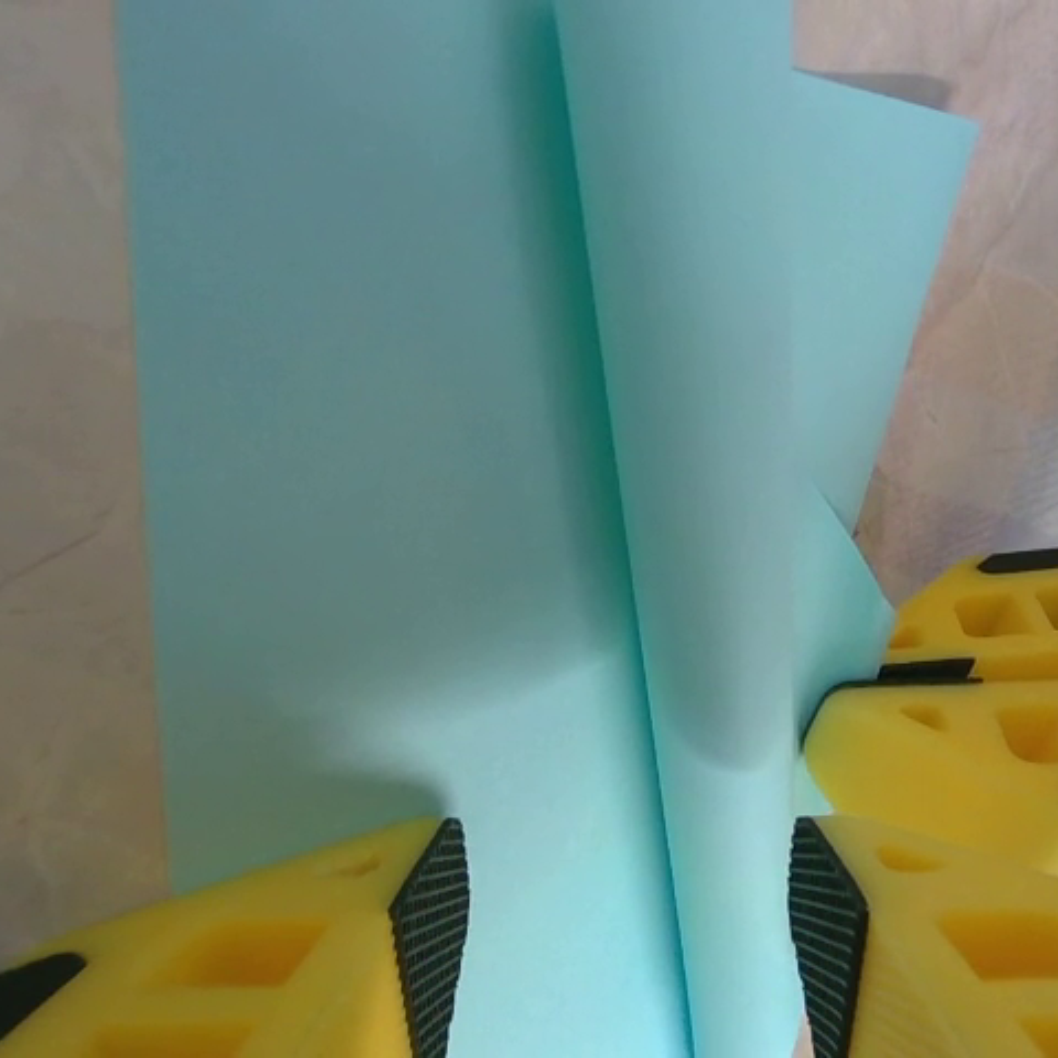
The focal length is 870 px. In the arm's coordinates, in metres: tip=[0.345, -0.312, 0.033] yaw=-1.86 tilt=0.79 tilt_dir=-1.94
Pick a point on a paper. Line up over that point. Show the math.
Paper: pixel (402, 629)
Spot straight below the gripper: (539, 791)
Offset right in the image ≈ -0.014 m
Offset up in the image ≈ 0.030 m
Image right, in the arm's axes = (cos(yaw), sin(yaw)) = (cos(-1.86), sin(-1.86)) = (-0.285, -0.958)
Image up, in the arm's axes = (-sin(yaw), cos(yaw)) = (0.958, -0.285)
Move = offset right × image right + offset up × image up = -0.014 × (-0.285, -0.958) + 0.030 × (0.958, -0.285) = (0.033, 0.005) m
Goal = tip + move = (0.345, -0.312) + (0.033, 0.005) = (0.378, -0.307) m
Distance to move = √(0.033² + 0.005²) = 0.033 m
Lined up before moving (within 0.02 m)? 0.033 ≥ 0.02, so no
